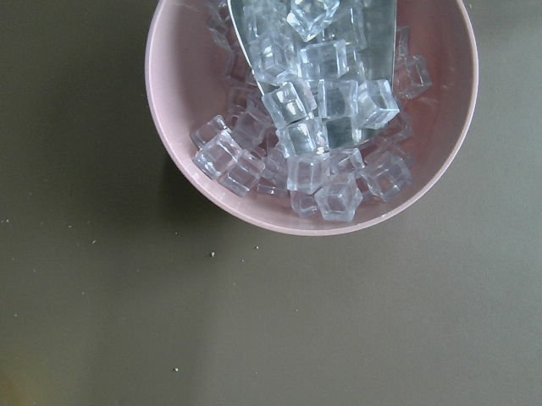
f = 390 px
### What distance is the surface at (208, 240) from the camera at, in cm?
Roughly 32.9 centimeters.

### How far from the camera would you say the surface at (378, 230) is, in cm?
The camera is 33.2 centimeters from the surface at (378, 230).

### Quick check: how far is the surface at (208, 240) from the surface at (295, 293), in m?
My estimate is 0.085 meters.

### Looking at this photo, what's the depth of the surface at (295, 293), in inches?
It's 13.0 inches away.

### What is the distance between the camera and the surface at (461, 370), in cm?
Close to 33.1 centimeters.

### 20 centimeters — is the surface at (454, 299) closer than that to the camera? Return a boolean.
false

